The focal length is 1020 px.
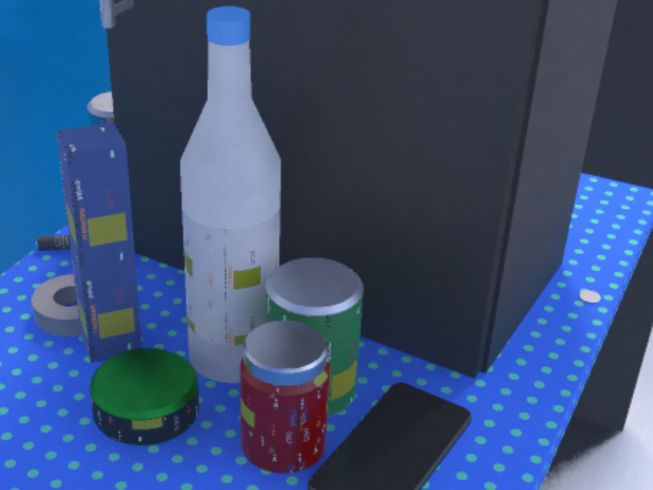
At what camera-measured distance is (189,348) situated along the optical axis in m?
0.851

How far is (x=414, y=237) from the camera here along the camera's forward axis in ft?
2.677

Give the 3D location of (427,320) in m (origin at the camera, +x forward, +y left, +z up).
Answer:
(0.849, -0.083, -0.062)

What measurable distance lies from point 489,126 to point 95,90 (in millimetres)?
758

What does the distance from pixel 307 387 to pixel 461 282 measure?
17.3 cm

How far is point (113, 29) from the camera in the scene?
869mm

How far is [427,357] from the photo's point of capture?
86.8 centimetres

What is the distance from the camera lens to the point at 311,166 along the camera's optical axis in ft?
2.735

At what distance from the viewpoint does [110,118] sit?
3.128 ft

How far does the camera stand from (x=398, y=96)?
764 mm

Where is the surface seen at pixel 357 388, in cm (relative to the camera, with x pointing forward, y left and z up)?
(84.0, -2.5, -11.8)

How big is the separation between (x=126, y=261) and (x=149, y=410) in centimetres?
12.8

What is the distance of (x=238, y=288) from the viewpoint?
2.583 feet

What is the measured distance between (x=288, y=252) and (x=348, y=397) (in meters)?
0.149

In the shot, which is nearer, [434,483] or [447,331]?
[434,483]
